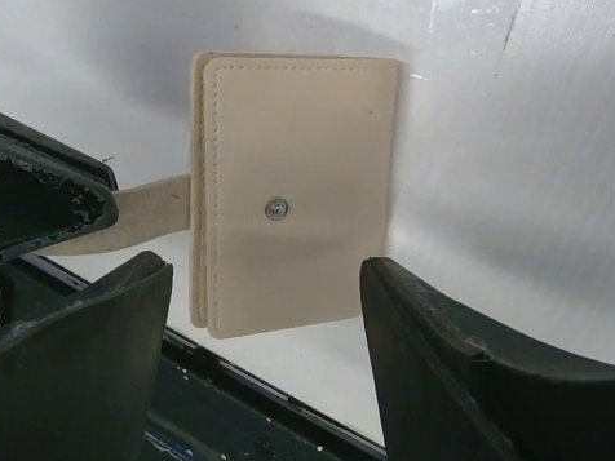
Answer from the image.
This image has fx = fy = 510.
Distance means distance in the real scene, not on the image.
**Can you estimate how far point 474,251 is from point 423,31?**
8.6 cm

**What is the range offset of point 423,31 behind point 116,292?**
7.8 cm

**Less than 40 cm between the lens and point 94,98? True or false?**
True

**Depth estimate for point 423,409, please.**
9.5 cm

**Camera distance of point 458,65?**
18.3 cm

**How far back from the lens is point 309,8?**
19.5 cm

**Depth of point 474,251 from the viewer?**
20.4 cm

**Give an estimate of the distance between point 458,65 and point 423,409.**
13.1 cm

